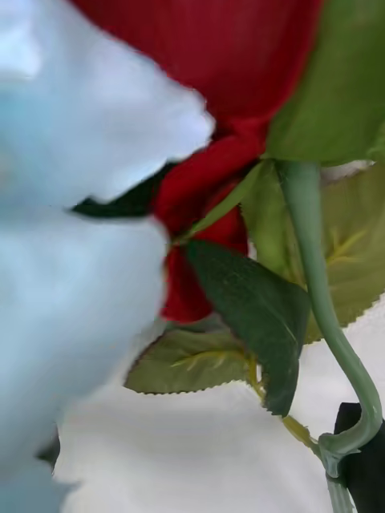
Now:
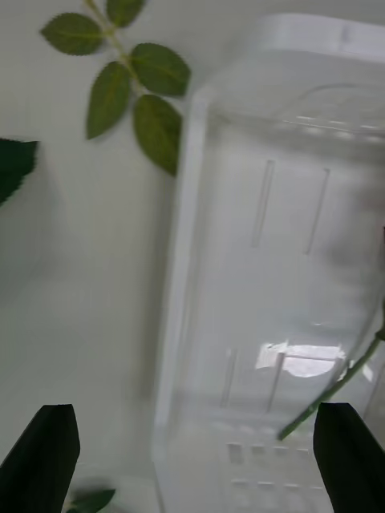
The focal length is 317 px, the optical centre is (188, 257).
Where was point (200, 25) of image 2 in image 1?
out of view
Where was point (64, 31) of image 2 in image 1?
out of view
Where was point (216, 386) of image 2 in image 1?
out of view
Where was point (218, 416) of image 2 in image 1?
out of view
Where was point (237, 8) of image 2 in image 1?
out of view
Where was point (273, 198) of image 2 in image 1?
out of view
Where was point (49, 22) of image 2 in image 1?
out of view
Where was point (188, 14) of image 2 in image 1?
out of view
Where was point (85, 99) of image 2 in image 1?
out of view
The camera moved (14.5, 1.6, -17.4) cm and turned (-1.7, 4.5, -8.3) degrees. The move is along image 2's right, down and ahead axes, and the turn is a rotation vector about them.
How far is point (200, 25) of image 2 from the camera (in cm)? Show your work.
Same point in image 1: out of view, so can't triangulate
Estimated depth ≈ 23.4 cm
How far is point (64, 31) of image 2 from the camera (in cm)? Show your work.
Same point in image 1: out of view, so can't triangulate
Estimated depth ≈ 23.5 cm
